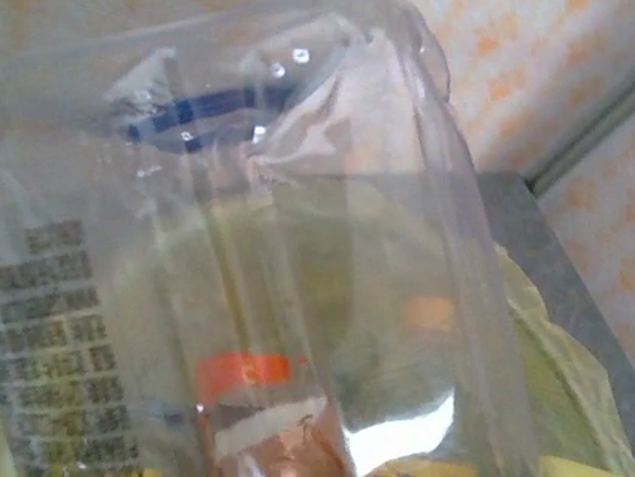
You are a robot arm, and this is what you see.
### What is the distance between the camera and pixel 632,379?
roughly 72.6 centimetres

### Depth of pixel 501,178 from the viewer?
roughly 84.6 centimetres

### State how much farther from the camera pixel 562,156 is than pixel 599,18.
roughly 21.5 centimetres

